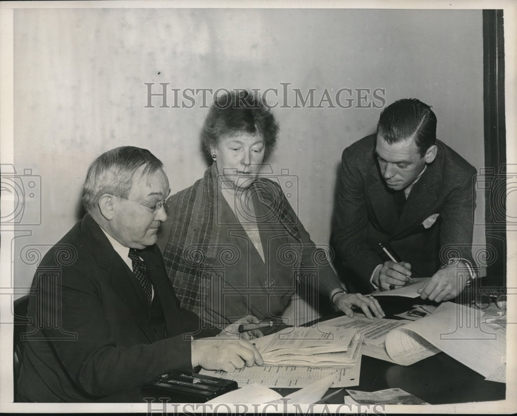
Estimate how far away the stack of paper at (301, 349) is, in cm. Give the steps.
Edge pixels: (253, 342), (361, 345)
Real span: about 37.1 cm
Span in the image = sqrt((361 - 253)^2 + (345 - 342)^2) = 108 px
Focal length: about 500 px
Depth = focal length * real span / span in the image = 500 * 37.1 / 108 = 171.8 cm
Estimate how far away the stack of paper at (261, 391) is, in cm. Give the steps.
Edge pixels: (208, 401), (328, 388)
Real span: about 37.8 cm
Span in the image = sqrt((328 - 208)^2 + (401 - 388)^2) = 121 px
Depth = focal length * real span / span in the image = 500 * 37.8 / 121 = 156.2 cm
